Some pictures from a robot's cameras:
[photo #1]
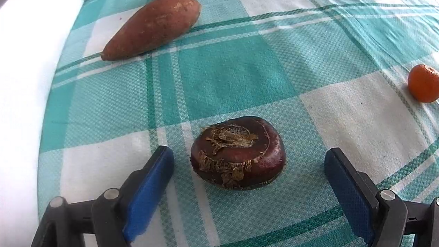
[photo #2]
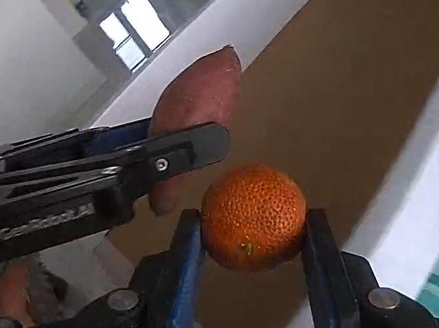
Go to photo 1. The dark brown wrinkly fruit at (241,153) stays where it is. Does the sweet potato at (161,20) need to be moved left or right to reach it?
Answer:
right
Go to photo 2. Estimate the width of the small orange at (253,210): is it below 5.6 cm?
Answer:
yes
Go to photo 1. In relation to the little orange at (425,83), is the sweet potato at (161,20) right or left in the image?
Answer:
left
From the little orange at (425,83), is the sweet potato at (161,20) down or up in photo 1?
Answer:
up
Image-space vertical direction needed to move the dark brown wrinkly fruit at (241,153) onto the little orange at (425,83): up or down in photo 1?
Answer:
up
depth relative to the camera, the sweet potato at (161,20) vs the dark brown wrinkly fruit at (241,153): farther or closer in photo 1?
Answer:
farther
